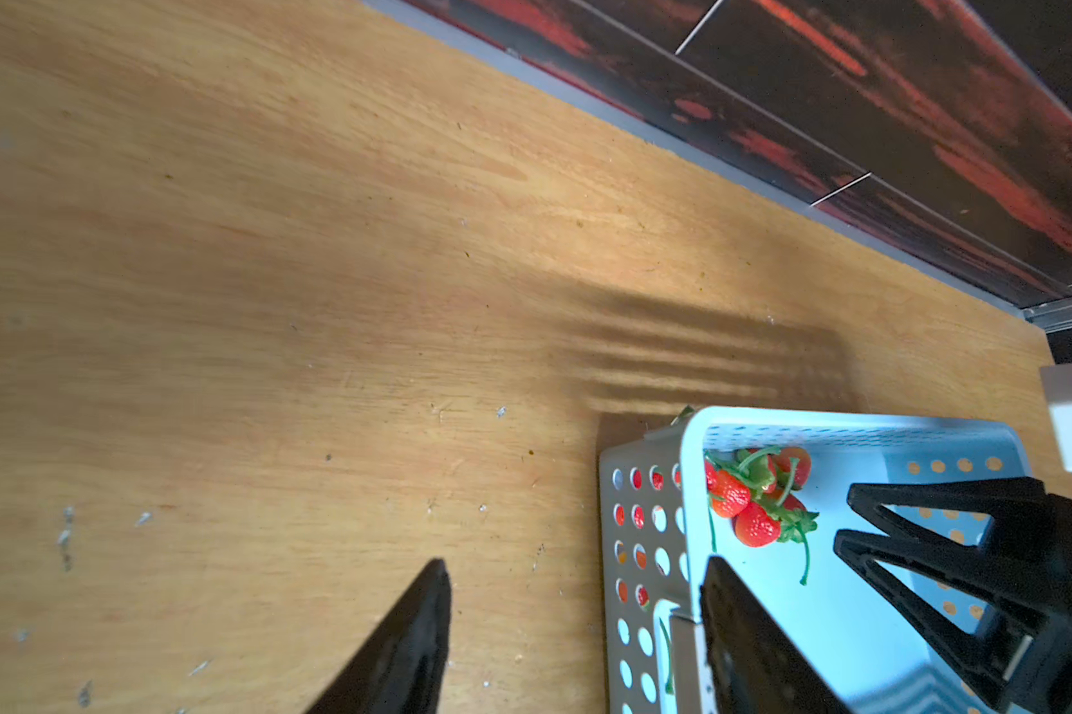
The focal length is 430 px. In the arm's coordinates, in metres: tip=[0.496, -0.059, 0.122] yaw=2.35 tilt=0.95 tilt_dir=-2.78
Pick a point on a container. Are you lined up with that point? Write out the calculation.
Container: at (876, 661)
Spot straight below the gripper: (433, 541)
Offset right in the picture ~ 0.302 m
Offset up in the picture ~ -0.079 m
Picture right, in the arm's axes = (cos(yaw), sin(yaw)) = (cos(2.35), sin(2.35)) = (-0.703, 0.711)
Picture up, in the arm's axes = (-sin(yaw), cos(yaw)) = (-0.711, -0.703)
Move = offset right * picture right + offset up * picture up = 0.302 * (-0.703, 0.711) + (-0.079) * (-0.711, -0.703) = (-0.156, 0.270) m
New position = tip + move = (0.496, -0.059) + (-0.156, 0.270) = (0.340, 0.211) m
Length of the move = sqrt((-0.156)**2 + 0.270**2) = 0.312 m
Lined up (within 0.02 m)? 0.312 >= 0.02, so no
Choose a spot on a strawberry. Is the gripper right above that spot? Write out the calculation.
Strawberry: at (755, 527)
Spot straight below the gripper: (433, 541)
Offset right in the picture ~ 0.173 m
Offset up in the picture ~ 0.002 m
Picture right, in the arm's axes = (cos(yaw), sin(yaw)) = (cos(2.35), sin(2.35)) = (-0.703, 0.711)
Picture up, in the arm's axes = (-sin(yaw), cos(yaw)) = (-0.711, -0.703)
Move = offset right * picture right + offset up * picture up = 0.173 * (-0.703, 0.711) + 0.002 * (-0.711, -0.703) = (-0.123, 0.122) m
New position = tip + move = (0.496, -0.059) + (-0.123, 0.122) = (0.373, 0.063) m
Length of the move = sqrt((-0.123)**2 + 0.122**2) = 0.173 m
Lined up (within 0.02 m)? 0.173 >= 0.02, so no
